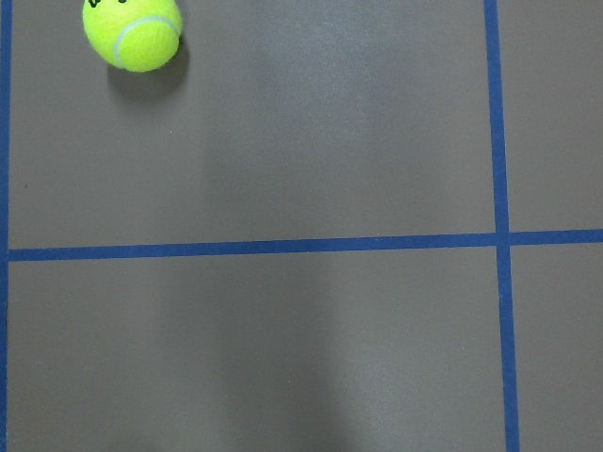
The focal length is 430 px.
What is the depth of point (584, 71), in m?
0.333
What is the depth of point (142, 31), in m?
0.302
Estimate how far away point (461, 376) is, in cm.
33.1
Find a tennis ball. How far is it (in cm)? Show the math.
Location: (135, 33)
Edge pixels: (87, 36), (179, 36)
Span in the image = 179 − 87 = 92 px
Actual span ≈ 6.4 cm
Depth = focal length × actual span / span in the image = 430 × 6.4 / 92 = 29.9 cm
